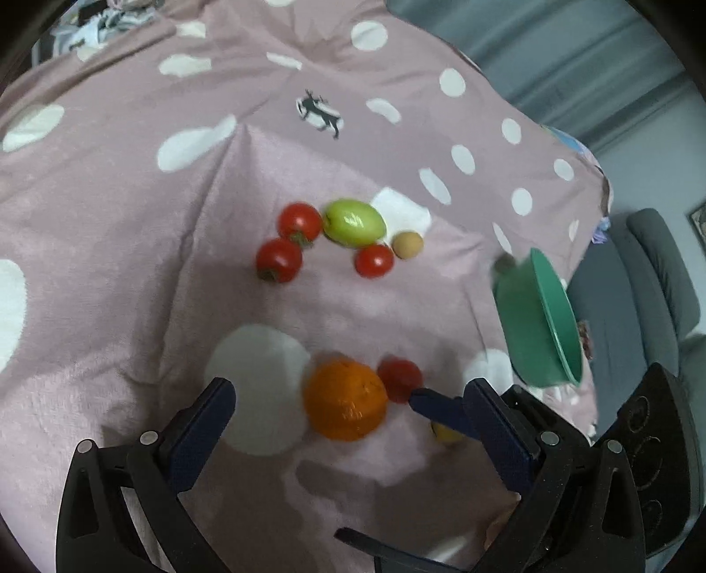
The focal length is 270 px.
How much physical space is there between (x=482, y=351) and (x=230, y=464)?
0.752ft

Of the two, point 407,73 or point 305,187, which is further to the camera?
point 407,73

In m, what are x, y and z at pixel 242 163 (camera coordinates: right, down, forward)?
(-0.076, -0.097, 0.164)

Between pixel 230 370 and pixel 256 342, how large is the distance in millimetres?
23

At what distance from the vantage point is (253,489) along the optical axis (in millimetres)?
105

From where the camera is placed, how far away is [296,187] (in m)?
0.197

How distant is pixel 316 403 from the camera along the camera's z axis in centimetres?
12.6

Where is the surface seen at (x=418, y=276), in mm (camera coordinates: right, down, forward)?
(66, -23, 254)

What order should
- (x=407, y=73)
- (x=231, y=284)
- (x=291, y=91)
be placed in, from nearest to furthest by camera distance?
(x=231, y=284) → (x=291, y=91) → (x=407, y=73)

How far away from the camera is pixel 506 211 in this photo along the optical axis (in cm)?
53.7

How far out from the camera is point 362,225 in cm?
19.6

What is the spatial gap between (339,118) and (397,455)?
1.236 ft

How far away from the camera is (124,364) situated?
0.077m

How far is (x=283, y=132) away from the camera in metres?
0.221

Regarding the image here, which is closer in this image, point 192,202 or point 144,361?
point 144,361

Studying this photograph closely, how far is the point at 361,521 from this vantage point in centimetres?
12.3

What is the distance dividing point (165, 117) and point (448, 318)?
323 millimetres

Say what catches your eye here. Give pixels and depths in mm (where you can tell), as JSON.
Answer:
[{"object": "small yellow fruit", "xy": [445, 434]}, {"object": "red tomato", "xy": [399, 380], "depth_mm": 165}, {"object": "orange", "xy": [345, 399], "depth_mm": 124}, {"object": "green fruit", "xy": [354, 223], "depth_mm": 194}, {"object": "green bowl", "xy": [541, 319], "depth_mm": 245}, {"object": "grey sofa", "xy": [639, 282]}]
